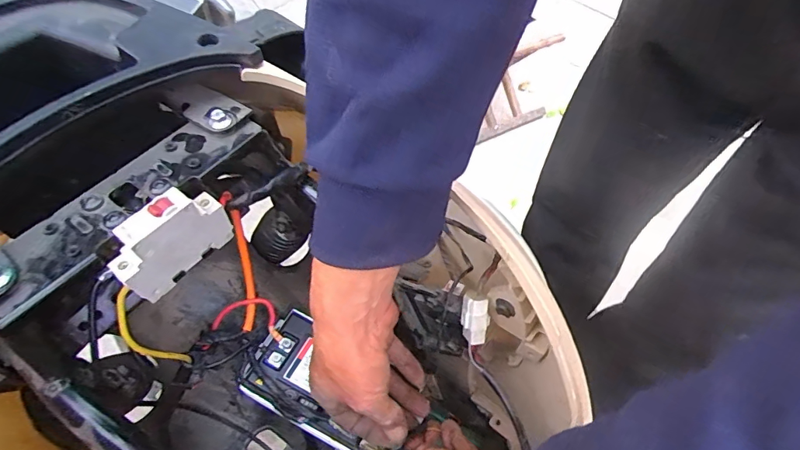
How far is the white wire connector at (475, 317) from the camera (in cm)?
38.2
